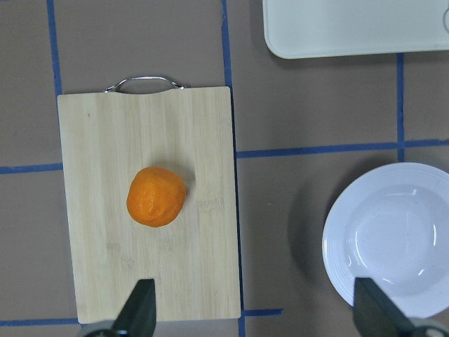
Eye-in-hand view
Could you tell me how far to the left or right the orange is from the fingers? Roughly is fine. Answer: left: 10 cm
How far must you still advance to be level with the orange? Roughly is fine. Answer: 23 cm
